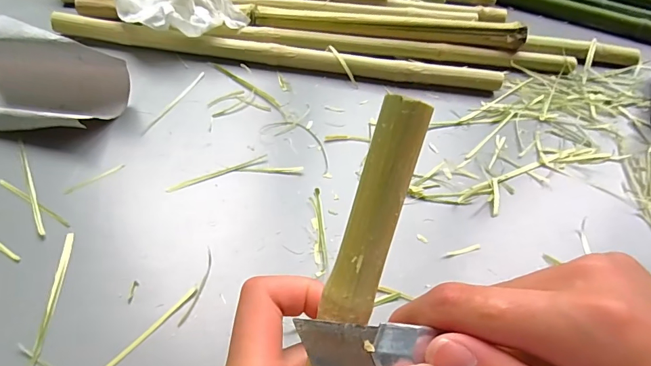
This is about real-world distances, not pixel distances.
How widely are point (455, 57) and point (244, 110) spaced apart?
247 millimetres

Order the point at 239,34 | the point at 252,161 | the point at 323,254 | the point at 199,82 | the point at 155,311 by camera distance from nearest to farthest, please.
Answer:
the point at 155,311
the point at 323,254
the point at 252,161
the point at 199,82
the point at 239,34

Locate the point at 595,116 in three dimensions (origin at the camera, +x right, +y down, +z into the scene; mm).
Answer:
(271, -67, 440)

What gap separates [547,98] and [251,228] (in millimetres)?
343

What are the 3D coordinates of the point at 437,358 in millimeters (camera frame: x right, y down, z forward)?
(39, 62, 147)

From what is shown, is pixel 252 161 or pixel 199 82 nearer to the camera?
pixel 252 161

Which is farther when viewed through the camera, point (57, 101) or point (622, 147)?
point (622, 147)

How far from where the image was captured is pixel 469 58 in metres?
0.472

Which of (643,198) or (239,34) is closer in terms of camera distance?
(643,198)

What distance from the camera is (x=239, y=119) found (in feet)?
1.215

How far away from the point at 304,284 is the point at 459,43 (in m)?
0.388

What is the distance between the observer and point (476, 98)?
0.435 meters

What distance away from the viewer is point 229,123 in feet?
1.199

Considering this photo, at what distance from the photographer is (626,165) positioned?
15.75 inches

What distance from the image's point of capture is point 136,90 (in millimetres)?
379

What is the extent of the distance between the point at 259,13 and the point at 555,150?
0.326 metres

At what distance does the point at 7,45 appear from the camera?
0.320 m

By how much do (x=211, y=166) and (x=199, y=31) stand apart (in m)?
0.163

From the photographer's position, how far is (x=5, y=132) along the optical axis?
0.317m

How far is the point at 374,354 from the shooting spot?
0.148 meters

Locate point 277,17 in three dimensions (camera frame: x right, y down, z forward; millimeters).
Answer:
(-53, -179, 452)

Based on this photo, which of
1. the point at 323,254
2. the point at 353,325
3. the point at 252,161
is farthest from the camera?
the point at 252,161

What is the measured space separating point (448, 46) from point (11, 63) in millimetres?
422
